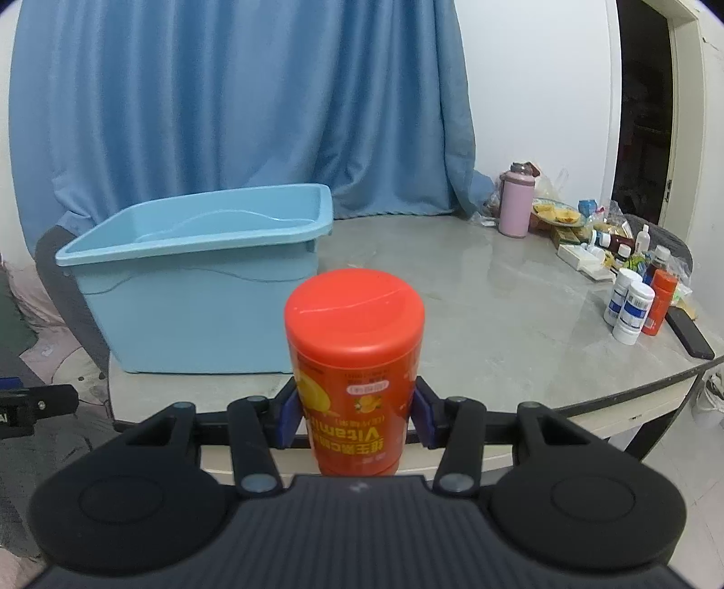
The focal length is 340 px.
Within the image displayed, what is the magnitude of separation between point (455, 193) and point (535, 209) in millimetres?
239

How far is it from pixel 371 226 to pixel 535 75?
0.768 m

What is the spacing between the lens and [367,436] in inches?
4.24

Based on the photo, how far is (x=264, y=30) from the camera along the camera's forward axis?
64.7 centimetres

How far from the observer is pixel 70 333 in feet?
3.066

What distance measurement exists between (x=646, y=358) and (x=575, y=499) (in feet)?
1.735

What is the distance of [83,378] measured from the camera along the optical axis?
0.792 m

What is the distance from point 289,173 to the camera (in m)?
0.793

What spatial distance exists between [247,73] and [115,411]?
844mm

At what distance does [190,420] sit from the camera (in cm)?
8.1

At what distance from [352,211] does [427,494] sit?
923 mm

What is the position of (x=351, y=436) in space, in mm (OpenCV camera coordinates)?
(-3, 43, 107)

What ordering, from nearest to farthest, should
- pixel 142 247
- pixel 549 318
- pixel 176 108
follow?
pixel 142 247 → pixel 549 318 → pixel 176 108

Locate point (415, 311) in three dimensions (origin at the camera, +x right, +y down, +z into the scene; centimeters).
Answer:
(1.7, 0.1, 10.2)

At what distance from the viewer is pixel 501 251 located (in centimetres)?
72.3

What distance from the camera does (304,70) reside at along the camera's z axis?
69.7 centimetres

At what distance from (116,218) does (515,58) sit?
1131 millimetres

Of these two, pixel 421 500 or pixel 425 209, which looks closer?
pixel 421 500

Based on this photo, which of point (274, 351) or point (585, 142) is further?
point (585, 142)

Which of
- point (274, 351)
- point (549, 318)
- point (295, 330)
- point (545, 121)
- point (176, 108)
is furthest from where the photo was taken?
point (545, 121)

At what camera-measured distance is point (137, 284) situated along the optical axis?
0.286 meters

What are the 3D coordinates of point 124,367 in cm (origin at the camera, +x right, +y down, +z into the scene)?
(-30.1, 7.8, 35.1)

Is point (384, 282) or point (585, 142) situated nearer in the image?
point (384, 282)
